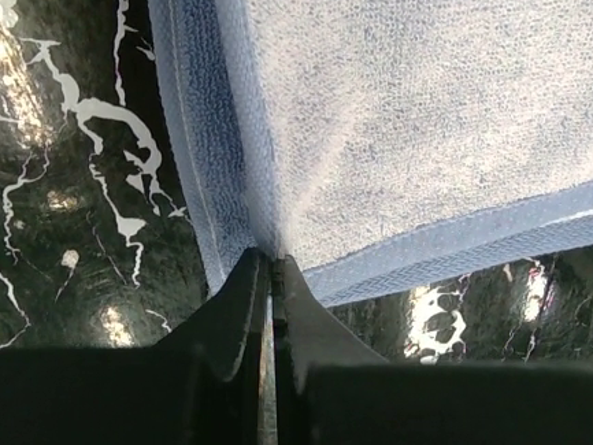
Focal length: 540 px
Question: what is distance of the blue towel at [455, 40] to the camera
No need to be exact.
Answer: Roughly 138 mm from the viewpoint.

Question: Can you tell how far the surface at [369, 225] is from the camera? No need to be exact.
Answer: It's 166 mm away.

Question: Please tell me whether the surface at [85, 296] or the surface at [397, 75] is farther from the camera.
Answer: The surface at [85, 296] is the farther one.

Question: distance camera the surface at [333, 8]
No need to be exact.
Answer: Roughly 123 mm from the viewpoint.

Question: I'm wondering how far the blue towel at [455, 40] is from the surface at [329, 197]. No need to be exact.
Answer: Roughly 54 mm.

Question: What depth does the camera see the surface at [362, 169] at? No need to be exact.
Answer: It's 153 mm away.

